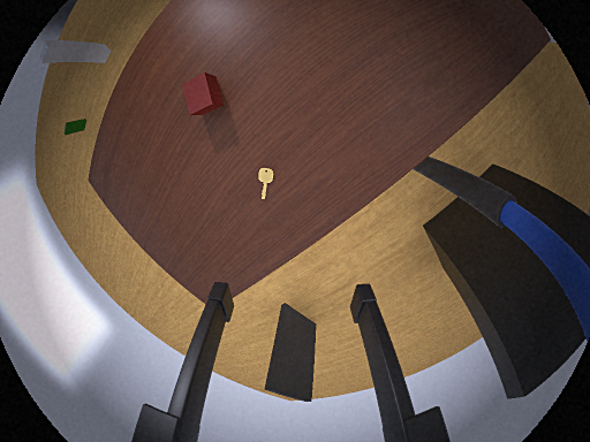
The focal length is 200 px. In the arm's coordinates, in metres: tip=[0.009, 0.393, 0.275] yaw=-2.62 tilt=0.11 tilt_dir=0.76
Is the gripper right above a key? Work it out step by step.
Key: at (265, 178)
Spot straight below the gripper: (308, 187)
Error right in the image ≈ -0.075 m
Error up in the image ≈ 0.013 m
Image right, in the arm's axes = (cos(yaw), sin(yaw)) = (cos(-2.62), sin(-2.62)) = (-0.867, -0.498)
Image up, in the arm's axes = (-sin(yaw), cos(yaw)) = (0.498, -0.867)
Move = error right × image right + error up × image up = -0.075 × (-0.867, -0.498) + 0.013 × (0.498, -0.867) = (0.071, 0.026) m
New position = tip + move = (0.009, 0.393) + (0.071, 0.026) = (0.080, 0.419) m
Length of the move = √(0.071² + 0.026²) = 0.076 m
Lined up (within 0.02 m)? 0.076 ≥ 0.02, so no
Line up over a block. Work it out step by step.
Block: at (202, 94)
Spot straight below the gripper: (308, 187)
Error right in the image ≈ -0.169 m
Error up in the image ≈ 0.168 m
Image right, in the arm's axes = (cos(yaw), sin(yaw)) = (cos(-2.62), sin(-2.62)) = (-0.867, -0.498)
Image up, in the arm's axes = (-sin(yaw), cos(yaw)) = (0.498, -0.867)
Move = error right × image right + error up × image up = -0.169 × (-0.867, -0.498) + 0.168 × (0.498, -0.867) = (0.230, -0.061) m
New position = tip + move = (0.009, 0.393) + (0.230, -0.061) = (0.239, 0.332) m
Length of the move = √(0.230² + (-0.061)²) = 0.238 m
Lined up before moving (within 0.02 m)? 0.238 ≥ 0.02, so no
